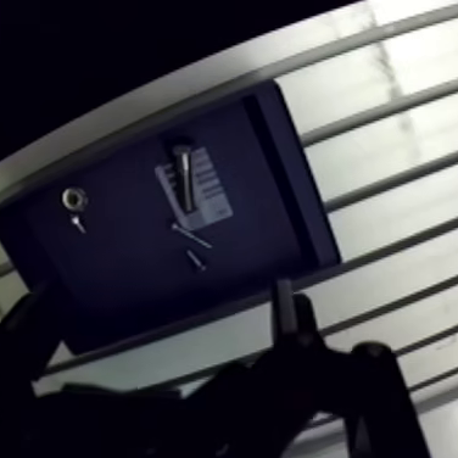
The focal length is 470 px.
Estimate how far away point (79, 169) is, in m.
0.27
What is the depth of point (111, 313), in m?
0.34
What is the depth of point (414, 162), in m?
0.31
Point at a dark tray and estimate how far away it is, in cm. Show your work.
Location: (139, 290)
Edge pixels: (129, 144), (205, 316)
Apparent size = √((205 - 129)² + (316 - 144)²) = 188 px
Physical size ≈ 12.7 cm
Depth = focal length · physical size / apparent size = 470 · 12.7 / 188 = 31.8 cm
